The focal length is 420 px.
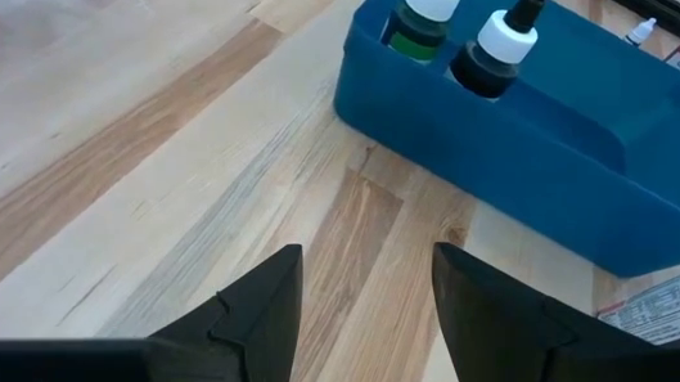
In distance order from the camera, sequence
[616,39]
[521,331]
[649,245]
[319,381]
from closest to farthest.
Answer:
[521,331] < [319,381] < [649,245] < [616,39]

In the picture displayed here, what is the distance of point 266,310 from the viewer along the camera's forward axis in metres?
0.070

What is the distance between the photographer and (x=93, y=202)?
196 millimetres

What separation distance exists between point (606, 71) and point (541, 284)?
0.705 feet

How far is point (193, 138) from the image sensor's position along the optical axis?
0.235 m

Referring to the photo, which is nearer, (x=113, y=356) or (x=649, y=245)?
(x=113, y=356)

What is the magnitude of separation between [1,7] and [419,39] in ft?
0.815

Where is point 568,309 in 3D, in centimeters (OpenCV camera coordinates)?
(3.8, 2.0, 6.9)

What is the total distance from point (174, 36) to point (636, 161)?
37.0 centimetres

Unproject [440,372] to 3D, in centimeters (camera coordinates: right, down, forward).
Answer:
(4.9, 8.8, 20.2)

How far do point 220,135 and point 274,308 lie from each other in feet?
0.605

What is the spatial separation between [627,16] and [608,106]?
0.319 meters

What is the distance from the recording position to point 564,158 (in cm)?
22.7

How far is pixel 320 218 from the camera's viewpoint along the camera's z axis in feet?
0.758

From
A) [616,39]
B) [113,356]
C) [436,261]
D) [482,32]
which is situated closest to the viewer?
[113,356]

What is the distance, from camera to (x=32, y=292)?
16.7cm

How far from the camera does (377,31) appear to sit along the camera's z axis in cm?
25.4

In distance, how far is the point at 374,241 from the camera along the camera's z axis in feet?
0.767

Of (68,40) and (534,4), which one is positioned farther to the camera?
(68,40)

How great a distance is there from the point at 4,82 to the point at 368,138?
0.683 ft

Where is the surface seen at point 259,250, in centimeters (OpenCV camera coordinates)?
(-4.1, 3.0, 20.9)

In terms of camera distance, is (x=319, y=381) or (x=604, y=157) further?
(x=604, y=157)

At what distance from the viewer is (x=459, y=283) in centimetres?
8.7
